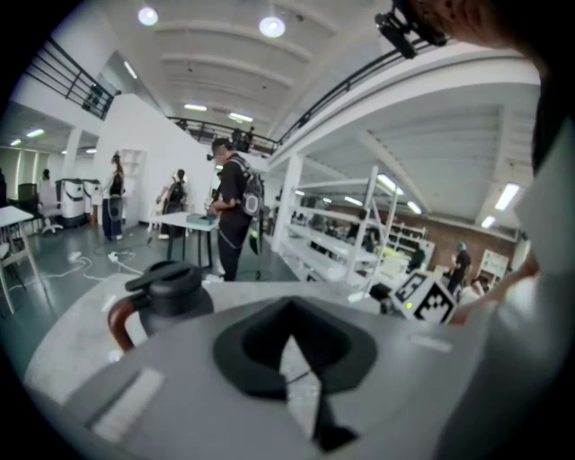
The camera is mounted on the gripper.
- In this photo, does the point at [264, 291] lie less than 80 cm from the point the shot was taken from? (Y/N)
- Y
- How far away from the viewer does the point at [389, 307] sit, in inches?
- 6.2 in or so.
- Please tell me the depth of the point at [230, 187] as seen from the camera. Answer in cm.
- Estimated at 112.4 cm.
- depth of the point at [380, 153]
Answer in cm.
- The depth is 192.2 cm.
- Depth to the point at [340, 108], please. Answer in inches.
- I'd estimate 54.8 in.
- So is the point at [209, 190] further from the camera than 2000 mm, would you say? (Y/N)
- Y
